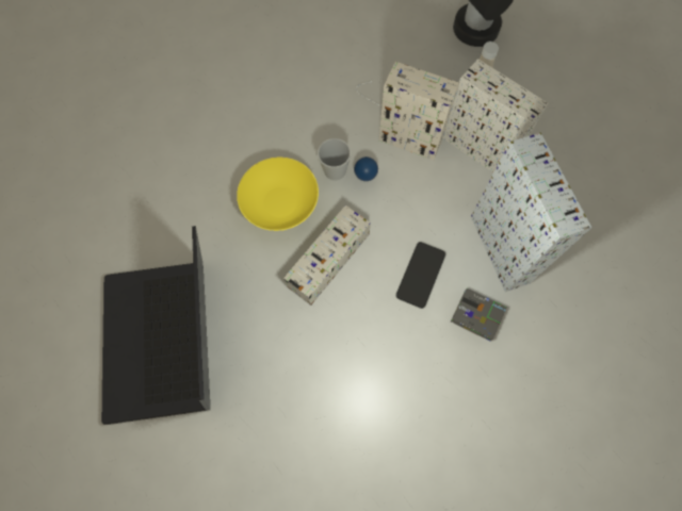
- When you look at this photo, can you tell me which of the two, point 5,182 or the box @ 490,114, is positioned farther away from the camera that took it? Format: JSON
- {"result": "point 5,182"}
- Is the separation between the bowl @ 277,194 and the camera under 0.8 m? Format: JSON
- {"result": false}
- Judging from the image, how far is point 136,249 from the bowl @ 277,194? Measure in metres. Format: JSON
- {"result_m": 0.34}
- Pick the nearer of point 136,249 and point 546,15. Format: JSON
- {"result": "point 136,249"}
